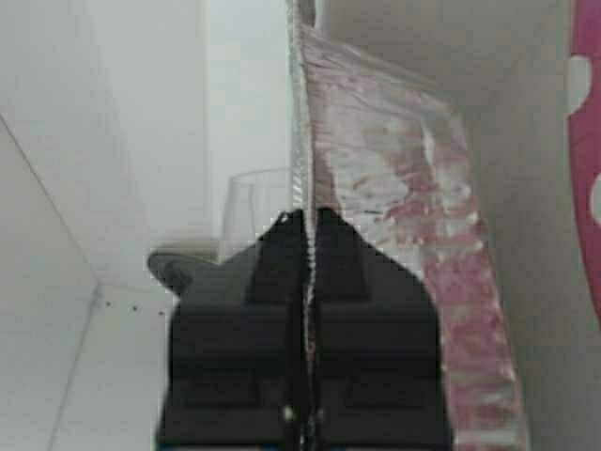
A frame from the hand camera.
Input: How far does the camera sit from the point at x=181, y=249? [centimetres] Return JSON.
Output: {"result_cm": 56.5}
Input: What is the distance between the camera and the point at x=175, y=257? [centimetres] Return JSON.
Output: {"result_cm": 55.7}
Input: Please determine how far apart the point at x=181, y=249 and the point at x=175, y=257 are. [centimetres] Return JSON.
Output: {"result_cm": 1.2}
